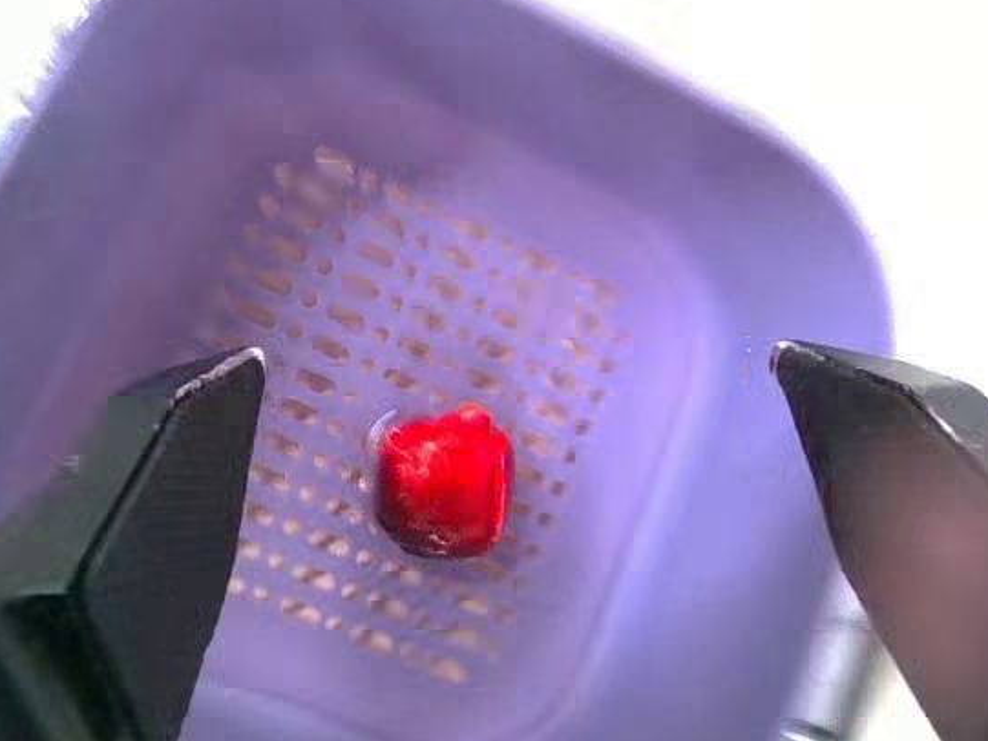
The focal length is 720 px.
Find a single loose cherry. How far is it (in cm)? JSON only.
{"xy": [444, 479], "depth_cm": 15.0}
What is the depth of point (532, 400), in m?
0.17
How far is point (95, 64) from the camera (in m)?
0.10
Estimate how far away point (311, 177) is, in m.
0.16
